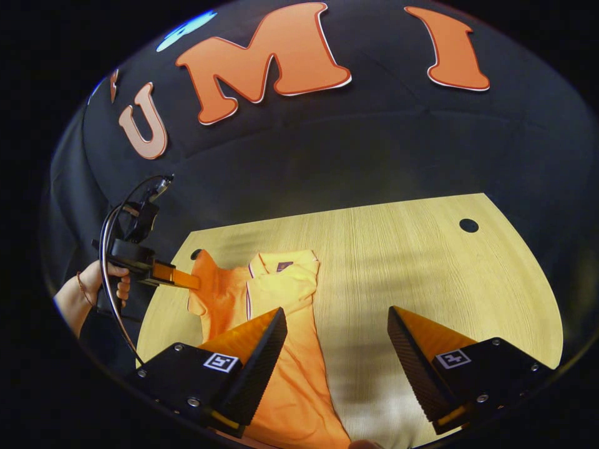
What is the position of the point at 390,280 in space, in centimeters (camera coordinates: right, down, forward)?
(17.6, 12.6, 35.1)

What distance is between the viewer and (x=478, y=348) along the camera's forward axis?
0.046 meters

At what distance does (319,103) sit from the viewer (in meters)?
0.339

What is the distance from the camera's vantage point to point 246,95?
1.109 feet

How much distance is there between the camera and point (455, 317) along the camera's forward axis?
0.229 meters

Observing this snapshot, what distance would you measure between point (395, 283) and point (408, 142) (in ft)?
1.153

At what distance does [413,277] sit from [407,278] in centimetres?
1.3

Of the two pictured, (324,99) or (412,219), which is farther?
(412,219)

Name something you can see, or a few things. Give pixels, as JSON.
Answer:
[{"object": "raised sleeve", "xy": [208, 280]}]

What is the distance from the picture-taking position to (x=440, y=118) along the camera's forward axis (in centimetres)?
29.3

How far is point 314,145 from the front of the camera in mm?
429

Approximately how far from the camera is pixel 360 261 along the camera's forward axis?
1.365 feet

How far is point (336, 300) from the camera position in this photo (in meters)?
0.359

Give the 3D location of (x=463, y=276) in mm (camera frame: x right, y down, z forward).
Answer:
(315, 116, 281)

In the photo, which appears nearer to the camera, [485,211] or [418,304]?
[418,304]

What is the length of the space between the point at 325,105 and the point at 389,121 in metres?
0.140

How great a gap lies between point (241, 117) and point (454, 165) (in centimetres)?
53.7

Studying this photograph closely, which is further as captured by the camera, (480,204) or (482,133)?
(480,204)
